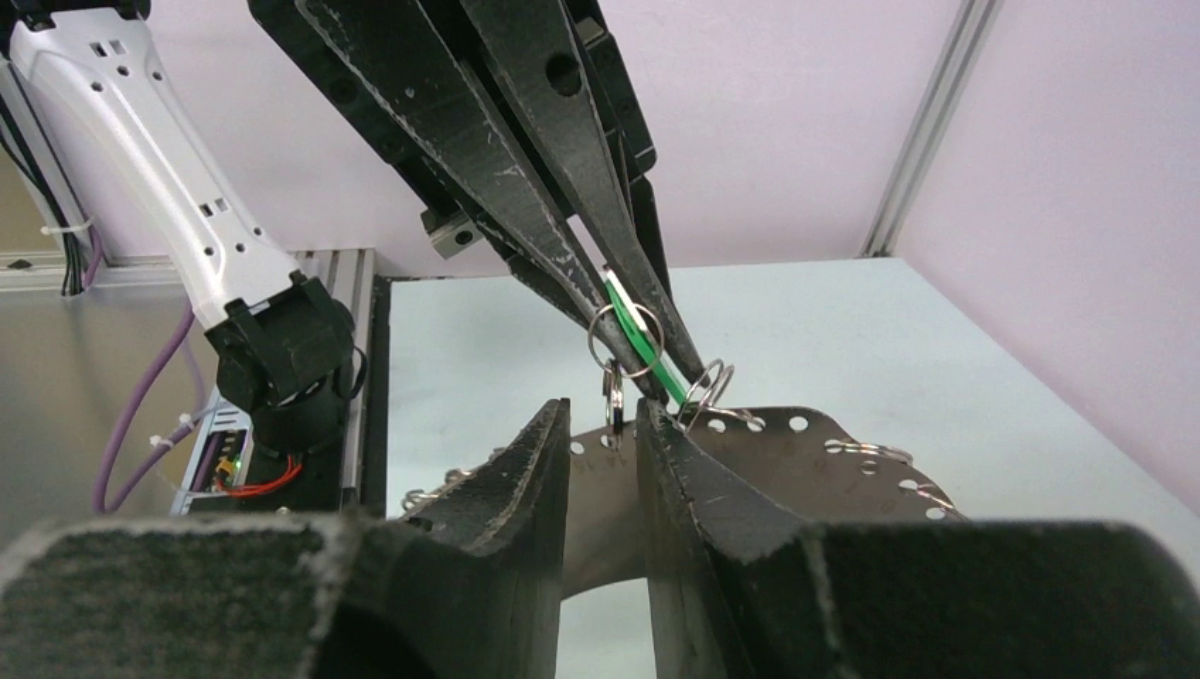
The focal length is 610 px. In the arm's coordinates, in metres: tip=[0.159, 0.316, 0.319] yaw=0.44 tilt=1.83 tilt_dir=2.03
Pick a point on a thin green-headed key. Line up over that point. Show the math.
Thin green-headed key: pixel (629, 323)
Spot straight below the gripper: below the picture
Offset right in the picture ≈ 0.005 m
Offset up in the picture ≈ 0.012 m
Picture right, in the arm's axes = (cos(yaw), sin(yaw)) = (cos(0.44), sin(0.44)) = (0.905, 0.426)
Picture up, in the arm's axes = (-sin(yaw), cos(yaw)) = (-0.426, 0.905)
Move = offset right × picture right + offset up × picture up = 0.005 × (0.905, 0.426) + 0.012 × (-0.426, 0.905) = (-0.001, 0.013) m
New position = tip + move = (0.159, 0.316) + (-0.001, 0.013) = (0.158, 0.329) m
Distance to move = √((-0.001)² + 0.013²) = 0.013 m
Lined up already (within 0.02 m)? 0.013 < 0.02, so yes
